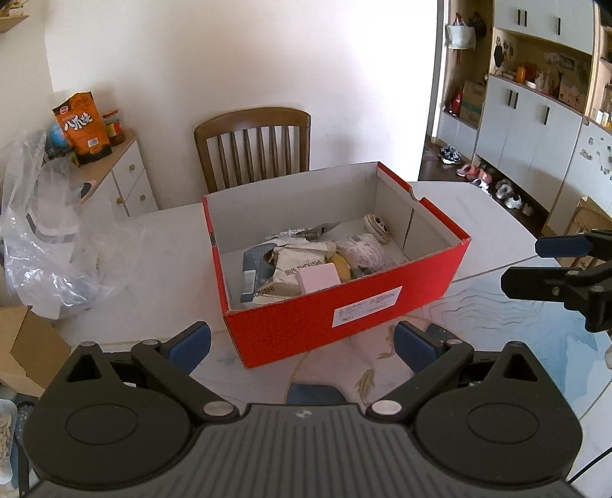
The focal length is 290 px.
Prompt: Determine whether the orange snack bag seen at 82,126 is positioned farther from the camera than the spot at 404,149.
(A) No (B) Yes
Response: A

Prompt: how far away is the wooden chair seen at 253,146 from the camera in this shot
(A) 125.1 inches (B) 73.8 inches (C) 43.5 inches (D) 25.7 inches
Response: C

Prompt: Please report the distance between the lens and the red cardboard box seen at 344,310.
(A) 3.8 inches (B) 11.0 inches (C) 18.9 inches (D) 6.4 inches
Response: B

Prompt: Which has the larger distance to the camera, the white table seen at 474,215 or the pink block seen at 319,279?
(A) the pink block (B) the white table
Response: B

